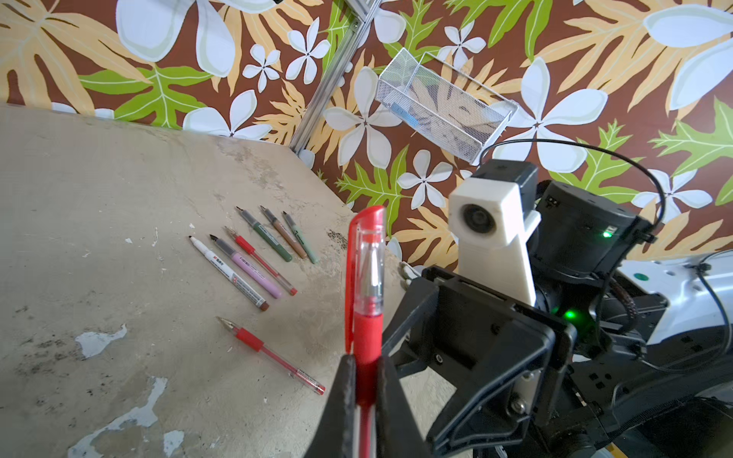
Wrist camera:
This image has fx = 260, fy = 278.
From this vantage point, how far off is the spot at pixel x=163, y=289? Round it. about 27 cm
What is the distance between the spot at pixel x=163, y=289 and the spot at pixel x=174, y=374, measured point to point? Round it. about 8 cm
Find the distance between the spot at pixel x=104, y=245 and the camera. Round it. about 26 cm
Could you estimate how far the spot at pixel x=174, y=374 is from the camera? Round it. about 22 cm
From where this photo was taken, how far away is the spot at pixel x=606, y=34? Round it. about 49 cm
